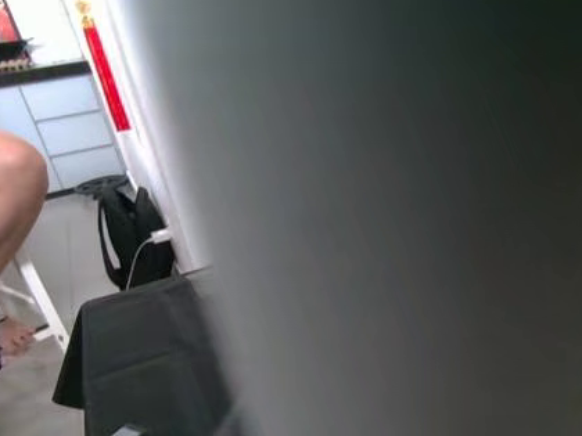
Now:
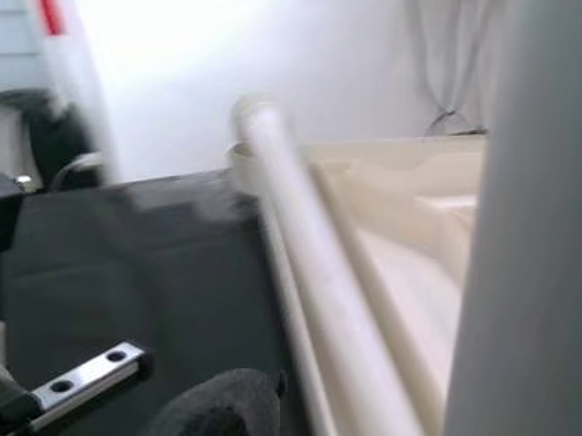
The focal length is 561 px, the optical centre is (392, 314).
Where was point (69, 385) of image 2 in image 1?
out of view
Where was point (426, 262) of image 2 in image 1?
hidden
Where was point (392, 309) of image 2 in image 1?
hidden
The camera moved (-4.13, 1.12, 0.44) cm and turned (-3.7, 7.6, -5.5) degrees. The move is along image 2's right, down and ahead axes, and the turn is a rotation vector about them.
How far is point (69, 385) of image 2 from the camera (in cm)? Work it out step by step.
Same point in image 1: out of view, so can't triangulate
Depth: about 19.2 cm
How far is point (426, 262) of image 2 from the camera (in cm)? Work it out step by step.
Same point in image 1: hidden, so can't triangulate
Depth: about 36.9 cm
